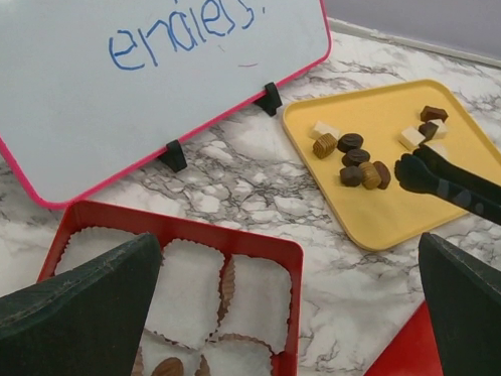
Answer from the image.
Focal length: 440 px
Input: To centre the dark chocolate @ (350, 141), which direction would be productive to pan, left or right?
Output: right
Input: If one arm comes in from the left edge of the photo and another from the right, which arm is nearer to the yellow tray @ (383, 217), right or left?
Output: right
